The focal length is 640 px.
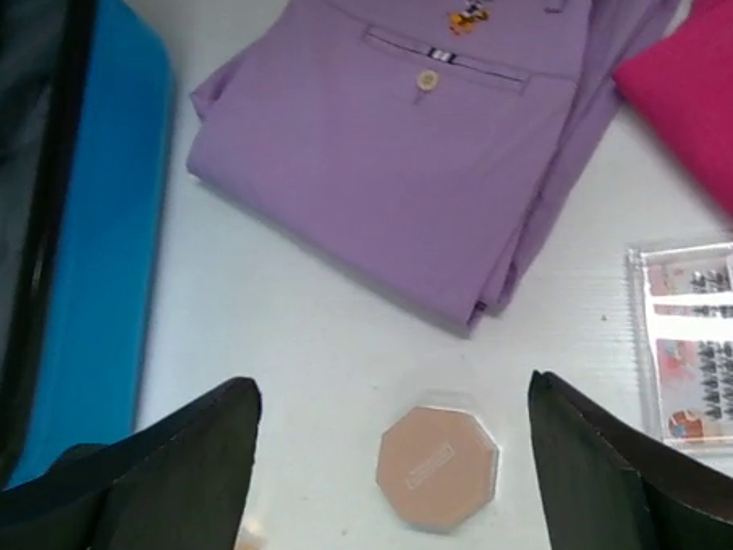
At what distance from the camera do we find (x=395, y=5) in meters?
0.458

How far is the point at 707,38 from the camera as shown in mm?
353

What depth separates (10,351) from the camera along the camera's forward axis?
0.382m

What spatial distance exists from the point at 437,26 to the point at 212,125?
0.585 feet

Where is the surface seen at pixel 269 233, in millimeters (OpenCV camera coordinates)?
(-70, -30, 478)

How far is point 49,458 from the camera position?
0.399 metres

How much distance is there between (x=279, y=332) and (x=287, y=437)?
7.3 cm

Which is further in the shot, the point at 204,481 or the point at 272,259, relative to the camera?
the point at 272,259

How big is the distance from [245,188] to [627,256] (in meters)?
0.264

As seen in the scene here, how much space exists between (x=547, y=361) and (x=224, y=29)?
1.289ft

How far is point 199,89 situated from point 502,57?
0.789ft

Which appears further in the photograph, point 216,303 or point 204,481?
point 216,303

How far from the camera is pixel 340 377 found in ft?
1.379

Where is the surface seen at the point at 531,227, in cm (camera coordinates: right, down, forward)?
(10.1, -2.9, 38.5)

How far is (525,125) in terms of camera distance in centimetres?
39.0

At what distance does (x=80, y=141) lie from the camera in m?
0.436

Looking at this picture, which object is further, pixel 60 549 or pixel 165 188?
pixel 165 188

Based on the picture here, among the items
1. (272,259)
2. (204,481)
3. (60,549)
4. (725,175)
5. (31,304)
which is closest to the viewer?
(60,549)

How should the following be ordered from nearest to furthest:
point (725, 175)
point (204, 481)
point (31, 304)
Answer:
1. point (204, 481)
2. point (725, 175)
3. point (31, 304)

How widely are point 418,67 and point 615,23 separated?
0.129 m

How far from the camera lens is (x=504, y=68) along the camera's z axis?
407mm

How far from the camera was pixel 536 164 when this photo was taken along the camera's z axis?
14.95 inches

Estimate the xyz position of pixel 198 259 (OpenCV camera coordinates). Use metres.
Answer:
(-0.127, -0.011, 0.499)
